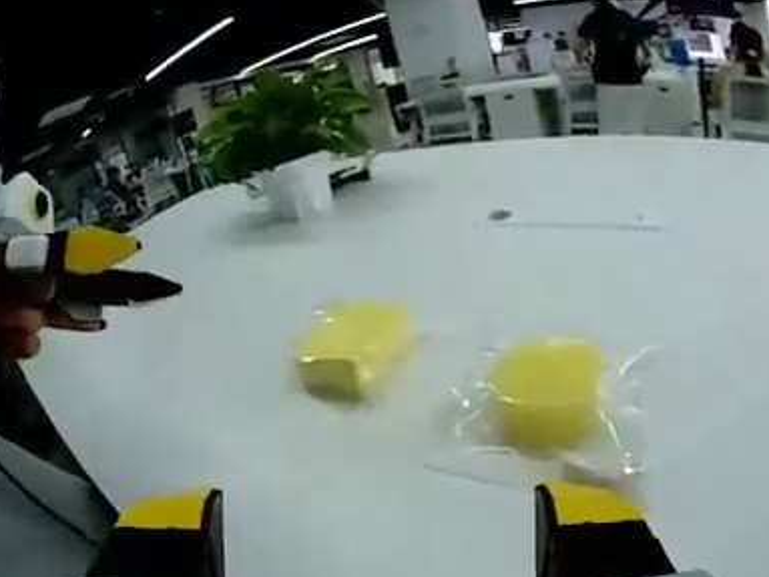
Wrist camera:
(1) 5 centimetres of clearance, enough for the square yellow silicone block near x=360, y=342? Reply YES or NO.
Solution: NO.
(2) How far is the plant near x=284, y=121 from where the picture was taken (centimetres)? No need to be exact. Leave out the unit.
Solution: 75
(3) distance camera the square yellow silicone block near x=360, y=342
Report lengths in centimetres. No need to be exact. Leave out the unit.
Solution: 36
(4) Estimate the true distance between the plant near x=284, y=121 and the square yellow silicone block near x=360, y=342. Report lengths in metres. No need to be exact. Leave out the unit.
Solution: 0.57
